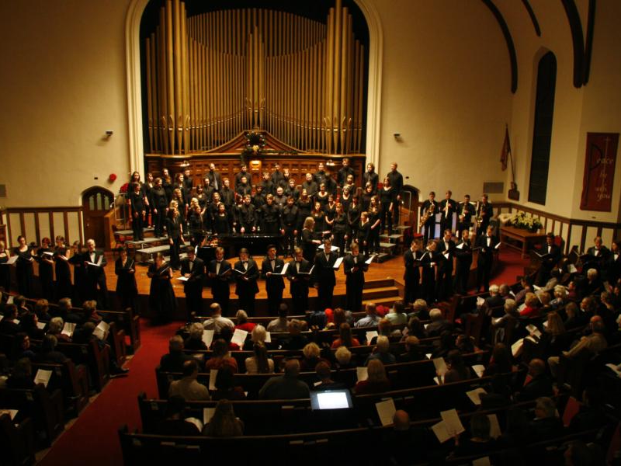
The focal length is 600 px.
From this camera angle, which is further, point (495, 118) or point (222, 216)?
point (495, 118)

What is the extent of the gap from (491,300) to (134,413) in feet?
17.8

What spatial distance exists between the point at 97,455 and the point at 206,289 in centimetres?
523

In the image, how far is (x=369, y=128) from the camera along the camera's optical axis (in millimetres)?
16328

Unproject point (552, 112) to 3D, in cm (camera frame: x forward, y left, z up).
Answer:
(1516, -611, 305)

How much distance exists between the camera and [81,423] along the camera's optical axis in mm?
7180

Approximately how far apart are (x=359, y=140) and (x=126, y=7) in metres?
6.86

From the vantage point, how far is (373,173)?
14070 millimetres

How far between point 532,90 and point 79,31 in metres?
11.7

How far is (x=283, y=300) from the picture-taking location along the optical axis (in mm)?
11125

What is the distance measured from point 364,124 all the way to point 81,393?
11205 mm

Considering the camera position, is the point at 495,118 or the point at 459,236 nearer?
the point at 459,236

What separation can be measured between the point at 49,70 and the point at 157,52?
2.69 metres

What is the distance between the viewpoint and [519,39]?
52.3 feet

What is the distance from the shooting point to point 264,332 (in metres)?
7.43

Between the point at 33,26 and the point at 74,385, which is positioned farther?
the point at 33,26

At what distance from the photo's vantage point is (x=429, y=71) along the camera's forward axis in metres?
16.3

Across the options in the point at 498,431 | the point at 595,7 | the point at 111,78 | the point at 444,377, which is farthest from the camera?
the point at 111,78

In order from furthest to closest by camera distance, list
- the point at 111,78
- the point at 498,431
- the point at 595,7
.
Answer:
the point at 111,78 > the point at 595,7 > the point at 498,431

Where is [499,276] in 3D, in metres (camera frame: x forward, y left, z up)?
(13.59, -4.28, -0.98)

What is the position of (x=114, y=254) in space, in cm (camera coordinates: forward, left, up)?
(1374, 449, -49)

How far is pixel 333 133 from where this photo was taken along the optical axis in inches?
640

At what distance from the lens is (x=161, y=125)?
614 inches
